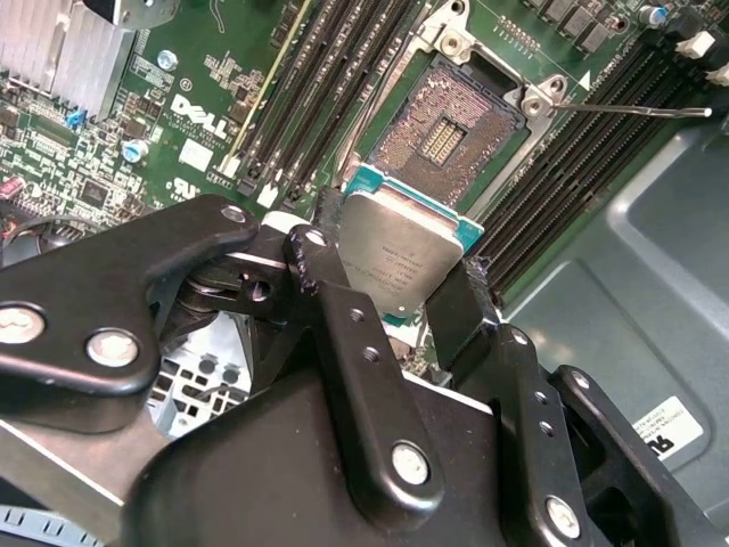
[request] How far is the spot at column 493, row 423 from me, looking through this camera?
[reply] About 3.6 inches.
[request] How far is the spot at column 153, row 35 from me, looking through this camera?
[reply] About 7.4 inches.
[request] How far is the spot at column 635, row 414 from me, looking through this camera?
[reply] About 6.6 inches.
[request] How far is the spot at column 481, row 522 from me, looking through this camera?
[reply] About 2.7 inches.
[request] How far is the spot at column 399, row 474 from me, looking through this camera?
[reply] About 2.3 inches.
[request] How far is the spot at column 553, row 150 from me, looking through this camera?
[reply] About 8.3 inches.
